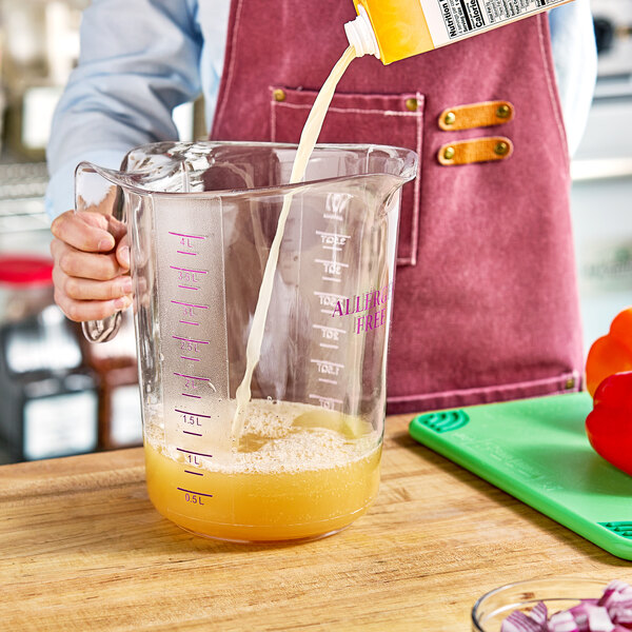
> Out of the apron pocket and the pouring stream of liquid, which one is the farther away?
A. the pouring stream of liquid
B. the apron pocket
B
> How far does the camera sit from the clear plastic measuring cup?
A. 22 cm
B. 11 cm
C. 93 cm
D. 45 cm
C
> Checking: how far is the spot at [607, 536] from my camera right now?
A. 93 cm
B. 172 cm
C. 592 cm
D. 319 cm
A
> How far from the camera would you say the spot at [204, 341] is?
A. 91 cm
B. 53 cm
A
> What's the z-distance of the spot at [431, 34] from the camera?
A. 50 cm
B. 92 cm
B
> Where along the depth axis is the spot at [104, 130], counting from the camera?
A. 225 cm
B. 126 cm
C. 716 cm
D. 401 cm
B
